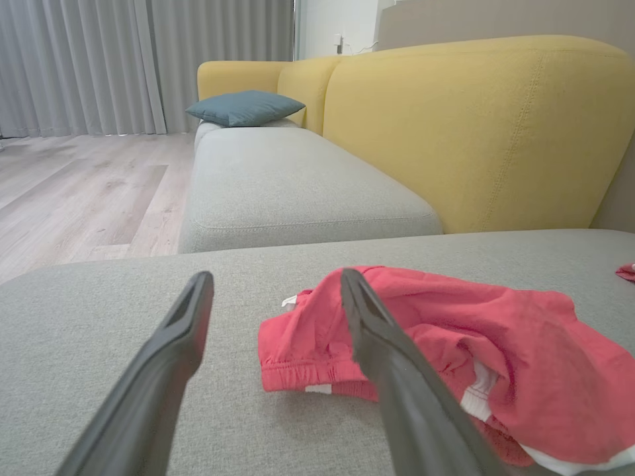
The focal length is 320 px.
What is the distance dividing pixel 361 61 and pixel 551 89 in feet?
2.687

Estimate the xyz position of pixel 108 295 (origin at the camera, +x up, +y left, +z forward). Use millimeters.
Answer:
(-64, 235, 333)

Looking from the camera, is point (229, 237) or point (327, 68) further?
point (327, 68)

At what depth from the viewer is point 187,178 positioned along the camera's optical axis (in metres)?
1.978

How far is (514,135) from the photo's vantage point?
645 millimetres

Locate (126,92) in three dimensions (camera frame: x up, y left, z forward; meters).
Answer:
(1.508, 1.965, 3.129)

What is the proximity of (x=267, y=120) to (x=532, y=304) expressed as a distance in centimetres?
166.2

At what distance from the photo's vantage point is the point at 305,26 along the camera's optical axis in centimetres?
292.3

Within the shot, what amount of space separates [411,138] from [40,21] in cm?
376.5

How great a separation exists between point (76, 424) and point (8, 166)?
2.838m

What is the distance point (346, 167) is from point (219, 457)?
82.9 centimetres

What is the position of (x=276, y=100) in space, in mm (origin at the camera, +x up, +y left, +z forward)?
(739, 221, 1752)

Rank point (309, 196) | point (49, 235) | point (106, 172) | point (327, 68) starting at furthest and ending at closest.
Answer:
point (106, 172) > point (327, 68) > point (49, 235) > point (309, 196)

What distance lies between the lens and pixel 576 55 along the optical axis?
0.609m

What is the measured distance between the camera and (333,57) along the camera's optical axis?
1647mm

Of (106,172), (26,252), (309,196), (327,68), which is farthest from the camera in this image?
(106,172)

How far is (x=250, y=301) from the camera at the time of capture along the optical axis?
0.334 metres

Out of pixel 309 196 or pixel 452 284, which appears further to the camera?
pixel 309 196

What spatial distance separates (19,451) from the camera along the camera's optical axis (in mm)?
178

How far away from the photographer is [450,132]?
2.538 ft

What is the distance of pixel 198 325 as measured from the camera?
0.258 ft

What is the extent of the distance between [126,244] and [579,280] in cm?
131.3

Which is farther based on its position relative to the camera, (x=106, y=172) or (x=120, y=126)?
(x=120, y=126)
